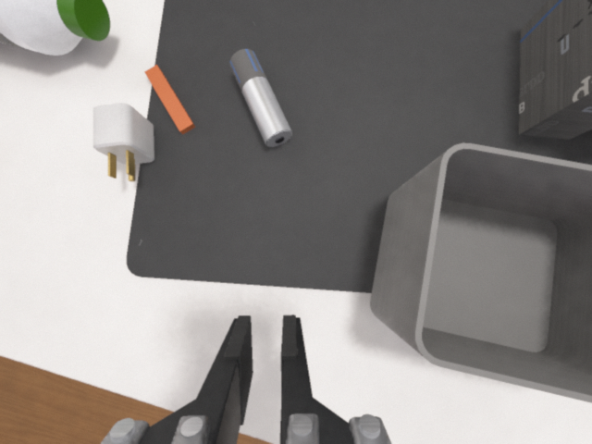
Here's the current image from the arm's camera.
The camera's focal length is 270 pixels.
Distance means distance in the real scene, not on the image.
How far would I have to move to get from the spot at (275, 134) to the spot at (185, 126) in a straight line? 2.9 inches
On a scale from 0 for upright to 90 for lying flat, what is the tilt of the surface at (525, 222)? 90°
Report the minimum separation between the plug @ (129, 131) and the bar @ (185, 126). 0.6 inches
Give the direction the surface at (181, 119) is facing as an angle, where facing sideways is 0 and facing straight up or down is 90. 89°
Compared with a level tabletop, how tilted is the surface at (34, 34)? 86°
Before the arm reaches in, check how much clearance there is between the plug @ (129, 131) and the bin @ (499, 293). 7.0 inches
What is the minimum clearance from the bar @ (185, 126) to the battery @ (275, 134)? 1.8 inches
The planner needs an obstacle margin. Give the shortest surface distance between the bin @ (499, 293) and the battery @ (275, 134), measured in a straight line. 3.3 inches
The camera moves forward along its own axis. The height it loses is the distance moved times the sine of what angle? 82°
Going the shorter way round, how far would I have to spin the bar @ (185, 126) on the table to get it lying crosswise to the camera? 58°
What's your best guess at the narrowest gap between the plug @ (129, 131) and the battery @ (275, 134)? 2.9 inches
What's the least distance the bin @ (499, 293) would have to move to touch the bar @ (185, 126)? 6.2 inches
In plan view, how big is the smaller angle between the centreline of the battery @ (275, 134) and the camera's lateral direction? 66°
